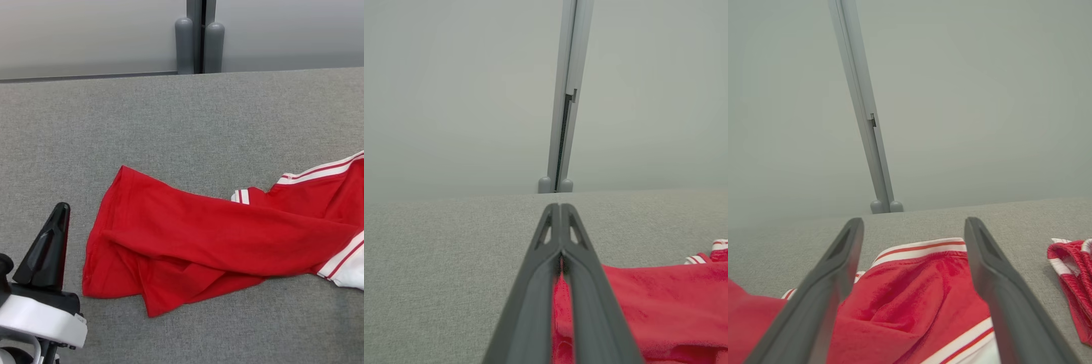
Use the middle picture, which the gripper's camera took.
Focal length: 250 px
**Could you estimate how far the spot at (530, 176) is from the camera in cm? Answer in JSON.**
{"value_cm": 77.7}

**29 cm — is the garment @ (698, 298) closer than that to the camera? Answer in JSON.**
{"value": true}

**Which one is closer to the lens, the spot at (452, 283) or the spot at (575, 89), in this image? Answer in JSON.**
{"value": "spot at (452, 283)"}

